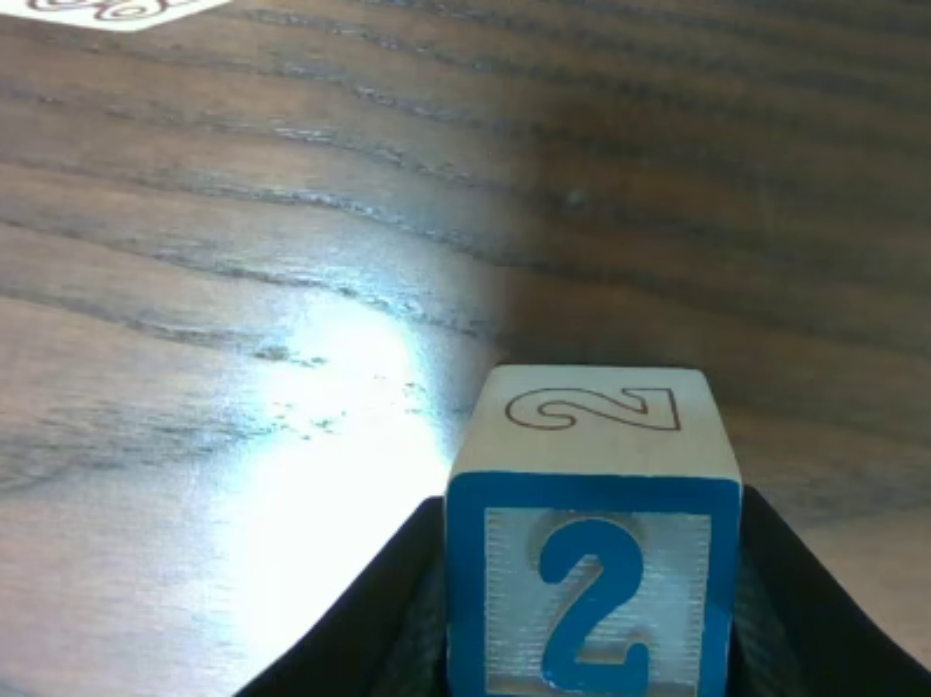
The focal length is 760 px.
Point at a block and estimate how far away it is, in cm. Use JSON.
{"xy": [592, 497], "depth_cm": 7.5}
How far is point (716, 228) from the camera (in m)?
0.100
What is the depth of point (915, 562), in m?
0.110
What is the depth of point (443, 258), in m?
0.102
